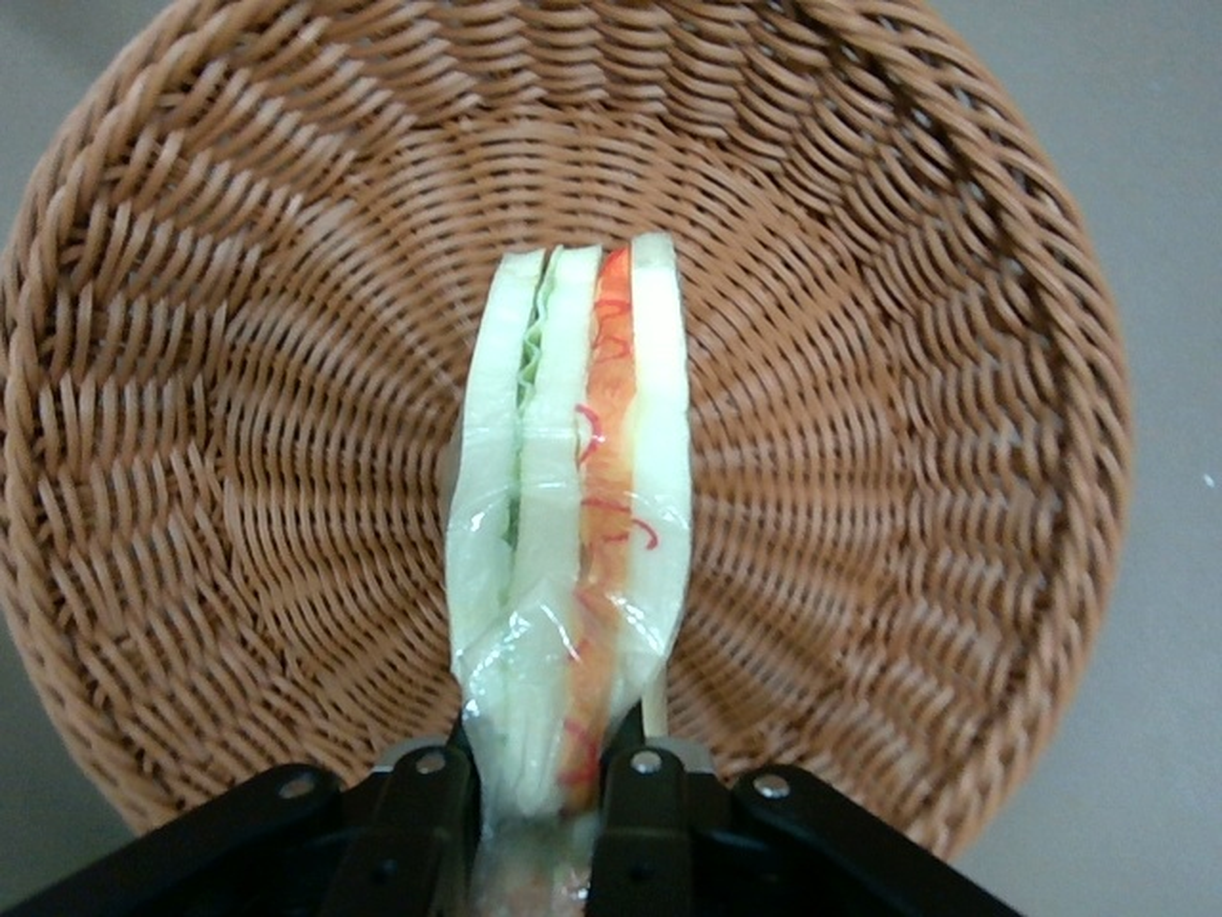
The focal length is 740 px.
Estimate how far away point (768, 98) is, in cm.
19.2
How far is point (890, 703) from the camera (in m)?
0.220
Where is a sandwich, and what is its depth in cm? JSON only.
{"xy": [568, 556], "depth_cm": 13.9}
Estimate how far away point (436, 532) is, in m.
0.229
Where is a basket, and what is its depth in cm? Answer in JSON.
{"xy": [917, 383], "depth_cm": 21.7}
